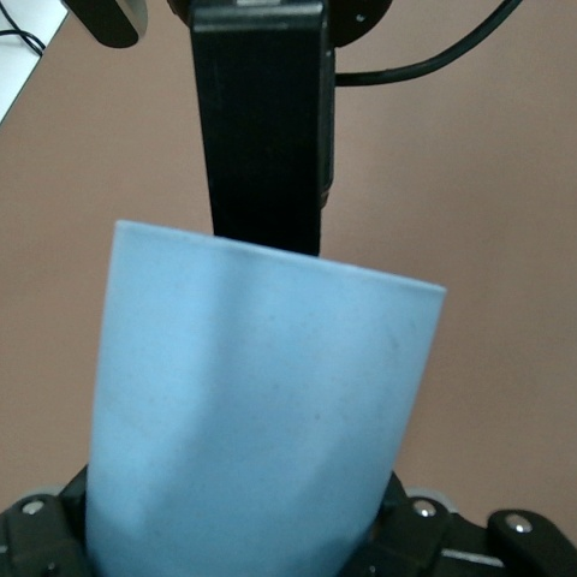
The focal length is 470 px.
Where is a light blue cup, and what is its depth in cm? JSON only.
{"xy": [260, 369], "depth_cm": 8.4}
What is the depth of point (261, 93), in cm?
13.4
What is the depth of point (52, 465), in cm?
52.1
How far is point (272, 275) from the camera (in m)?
0.080
